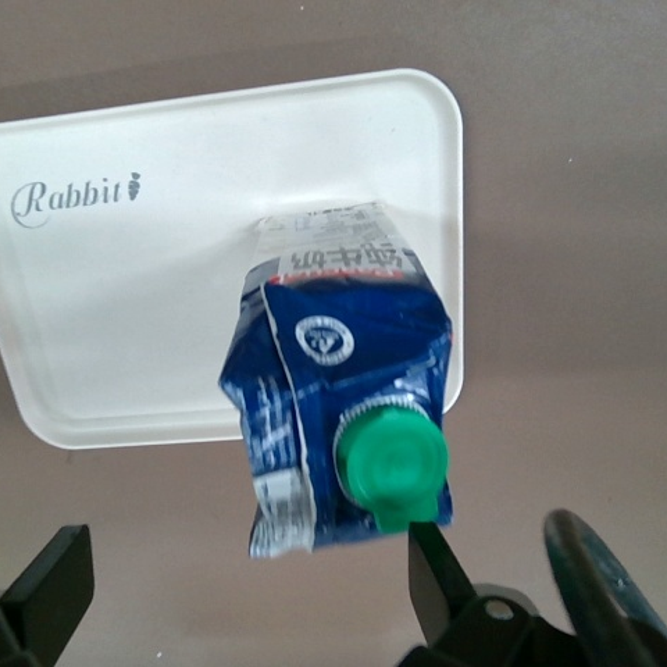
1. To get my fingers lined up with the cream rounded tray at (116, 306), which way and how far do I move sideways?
Left 0.097 meters.
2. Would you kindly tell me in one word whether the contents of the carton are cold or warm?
Unknown
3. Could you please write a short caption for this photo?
A carton stands on a tray, seen from above by a gripper's camera.
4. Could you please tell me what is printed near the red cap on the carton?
The cap is actually green rather than red, and a round white emblem is printed near it.
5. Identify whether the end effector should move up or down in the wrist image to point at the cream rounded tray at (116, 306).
Up.
